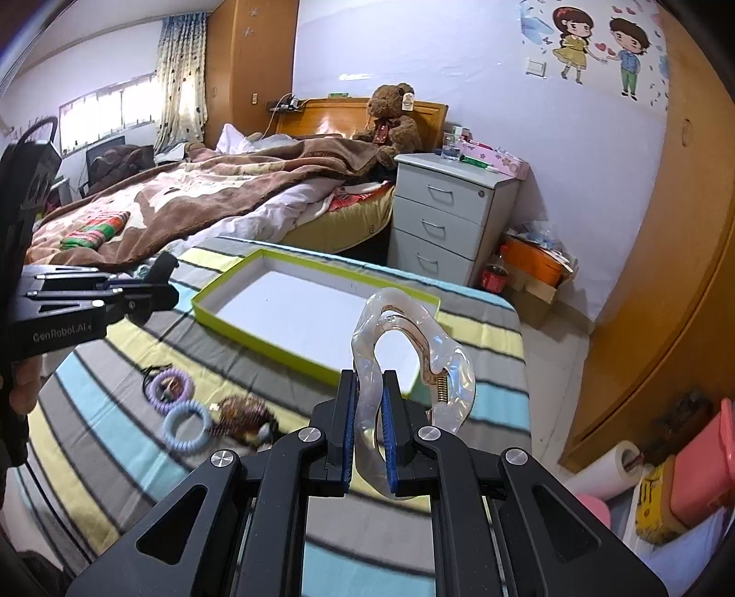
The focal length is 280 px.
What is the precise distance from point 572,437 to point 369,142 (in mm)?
1415

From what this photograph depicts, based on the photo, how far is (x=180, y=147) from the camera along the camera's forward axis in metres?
1.83

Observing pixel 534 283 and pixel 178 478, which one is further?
pixel 534 283

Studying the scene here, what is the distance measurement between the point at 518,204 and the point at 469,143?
1.213 feet

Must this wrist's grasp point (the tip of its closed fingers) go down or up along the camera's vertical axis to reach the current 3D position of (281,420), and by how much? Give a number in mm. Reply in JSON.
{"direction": "down", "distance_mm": 66}

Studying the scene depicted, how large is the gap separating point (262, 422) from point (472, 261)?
37.11 inches

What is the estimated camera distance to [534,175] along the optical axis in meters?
1.03

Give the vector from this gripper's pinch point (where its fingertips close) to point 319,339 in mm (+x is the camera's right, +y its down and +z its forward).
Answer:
(-53, -2, 189)

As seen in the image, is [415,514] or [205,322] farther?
[205,322]

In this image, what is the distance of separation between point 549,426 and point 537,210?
0.94 meters

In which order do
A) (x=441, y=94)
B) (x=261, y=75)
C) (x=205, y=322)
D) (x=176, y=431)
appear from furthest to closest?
(x=261, y=75)
(x=441, y=94)
(x=205, y=322)
(x=176, y=431)

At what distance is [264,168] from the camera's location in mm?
1089

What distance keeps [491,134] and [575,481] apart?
4.706ft

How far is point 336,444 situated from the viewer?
0.228 ft

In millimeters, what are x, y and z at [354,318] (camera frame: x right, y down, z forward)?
(-14, 12, 349)

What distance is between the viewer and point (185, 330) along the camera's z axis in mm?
307

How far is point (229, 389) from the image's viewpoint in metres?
0.25

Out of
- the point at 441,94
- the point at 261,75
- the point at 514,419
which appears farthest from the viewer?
the point at 261,75

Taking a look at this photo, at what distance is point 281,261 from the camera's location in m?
0.41

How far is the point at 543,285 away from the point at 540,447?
64.2cm

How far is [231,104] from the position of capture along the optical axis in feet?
5.05

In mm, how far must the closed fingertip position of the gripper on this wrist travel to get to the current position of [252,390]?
177

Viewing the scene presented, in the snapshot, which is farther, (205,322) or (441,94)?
(441,94)

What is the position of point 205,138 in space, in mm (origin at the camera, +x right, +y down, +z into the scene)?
(-1528, -1625, 2026)

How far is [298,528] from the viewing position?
43 millimetres

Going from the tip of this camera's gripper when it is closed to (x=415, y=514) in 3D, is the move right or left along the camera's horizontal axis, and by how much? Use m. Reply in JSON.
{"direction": "right", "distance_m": 0.038}

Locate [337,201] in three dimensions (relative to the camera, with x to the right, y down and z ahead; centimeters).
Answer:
(-10.3, -39.1, 98.6)
